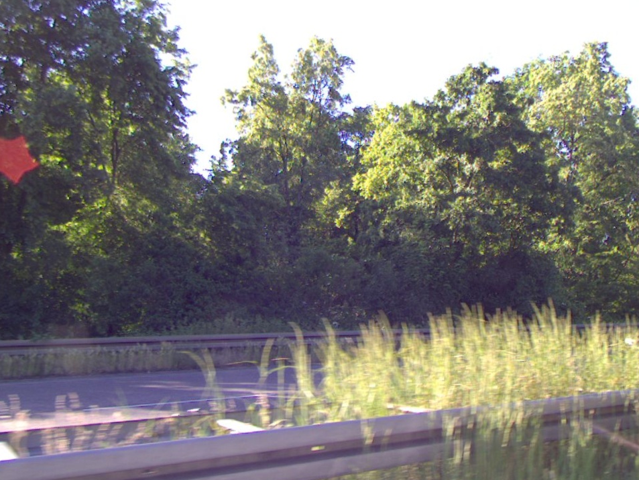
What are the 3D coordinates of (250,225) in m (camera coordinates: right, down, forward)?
(-2.30, -0.47, 21.80)

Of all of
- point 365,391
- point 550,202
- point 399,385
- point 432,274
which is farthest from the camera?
point 550,202

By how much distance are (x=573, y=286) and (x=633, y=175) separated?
17.9 ft

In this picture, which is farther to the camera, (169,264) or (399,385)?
(169,264)

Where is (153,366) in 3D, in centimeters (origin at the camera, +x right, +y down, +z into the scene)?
(-367, 269, 1434)

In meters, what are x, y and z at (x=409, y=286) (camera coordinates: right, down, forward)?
(2.92, 1.47, 21.68)

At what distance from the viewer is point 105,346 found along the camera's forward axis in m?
14.3

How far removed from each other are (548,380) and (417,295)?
16.5 meters

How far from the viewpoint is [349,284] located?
21589 mm

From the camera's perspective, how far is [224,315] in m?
19.5

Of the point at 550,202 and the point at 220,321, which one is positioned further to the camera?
the point at 550,202

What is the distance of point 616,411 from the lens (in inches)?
201

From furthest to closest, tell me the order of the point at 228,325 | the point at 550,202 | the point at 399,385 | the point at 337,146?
1. the point at 337,146
2. the point at 550,202
3. the point at 228,325
4. the point at 399,385

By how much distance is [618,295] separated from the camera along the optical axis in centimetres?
3291

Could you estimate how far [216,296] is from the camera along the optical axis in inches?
789

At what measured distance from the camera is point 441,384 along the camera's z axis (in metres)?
4.56

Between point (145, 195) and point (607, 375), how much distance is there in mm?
16209

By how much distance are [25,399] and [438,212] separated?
50.4 feet

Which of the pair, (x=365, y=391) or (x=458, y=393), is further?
(x=458, y=393)

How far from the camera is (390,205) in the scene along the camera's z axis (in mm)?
22682

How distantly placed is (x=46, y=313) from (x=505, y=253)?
16.8 metres

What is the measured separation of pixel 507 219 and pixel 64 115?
55.1 ft

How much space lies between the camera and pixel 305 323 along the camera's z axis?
56.6 feet
